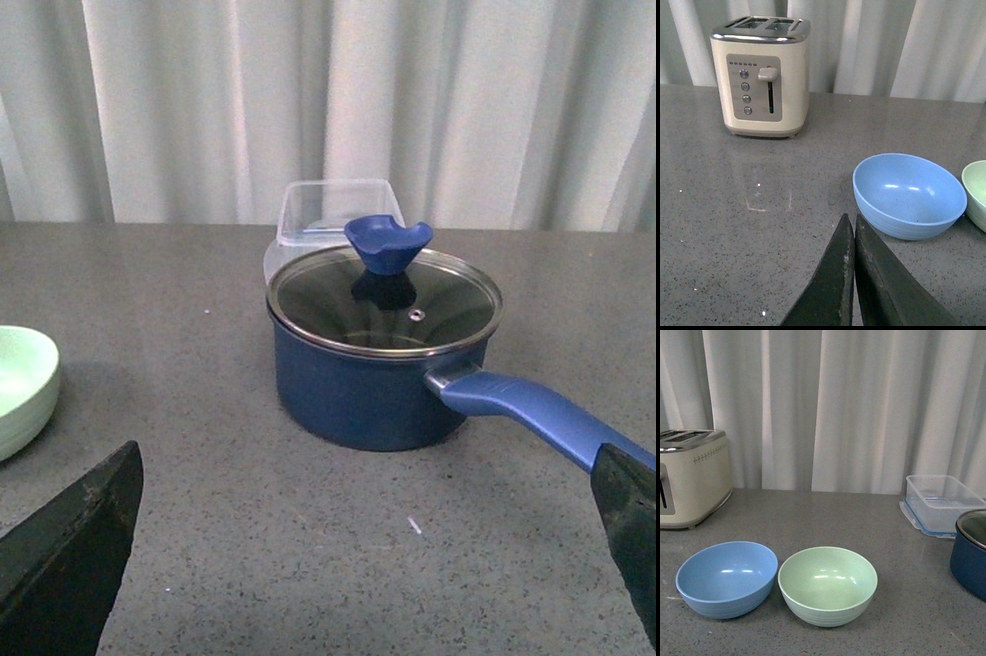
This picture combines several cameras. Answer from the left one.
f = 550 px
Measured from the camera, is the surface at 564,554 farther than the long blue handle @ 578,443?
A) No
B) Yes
B
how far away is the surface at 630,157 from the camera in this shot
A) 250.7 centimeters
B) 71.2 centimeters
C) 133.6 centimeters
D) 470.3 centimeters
B
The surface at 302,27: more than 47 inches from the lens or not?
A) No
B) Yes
A
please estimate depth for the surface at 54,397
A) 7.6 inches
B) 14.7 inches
B
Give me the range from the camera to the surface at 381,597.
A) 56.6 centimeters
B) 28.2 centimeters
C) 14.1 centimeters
B
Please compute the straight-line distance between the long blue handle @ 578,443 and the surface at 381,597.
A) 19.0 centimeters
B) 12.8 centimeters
B
